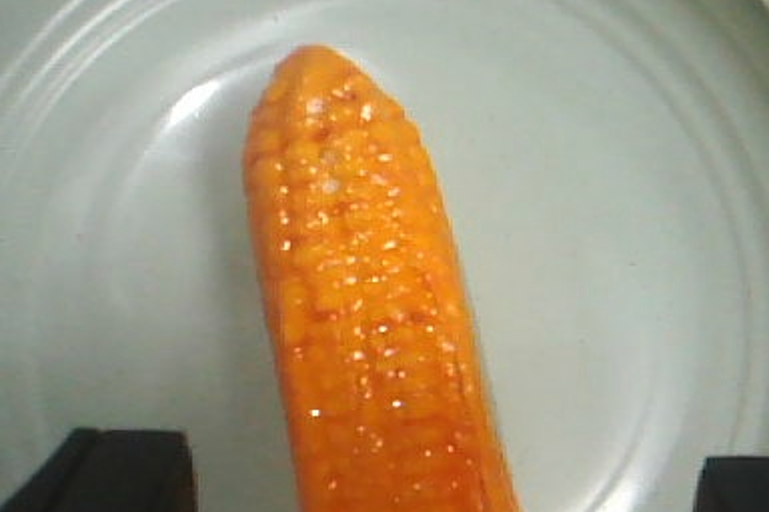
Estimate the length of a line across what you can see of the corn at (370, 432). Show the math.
True size ≈ 3.3 cm
Edges: (293, 446), (489, 413)
Size in the image = √((489 − 293)² + (446 − 413)²) = 199 px
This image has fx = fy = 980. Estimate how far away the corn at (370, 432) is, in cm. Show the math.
Depth = focal length × true size ÷ size in the image = 980 × 3.3 ÷ 199 = 16.3 cm
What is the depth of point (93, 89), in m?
0.20
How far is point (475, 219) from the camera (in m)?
0.20
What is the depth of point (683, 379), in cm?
20.4
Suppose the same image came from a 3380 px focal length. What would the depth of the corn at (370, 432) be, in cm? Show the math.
Depth = focal length × true size ÷ size in the image = 3380 × 3.3 ÷ 199 = 56.1 cm
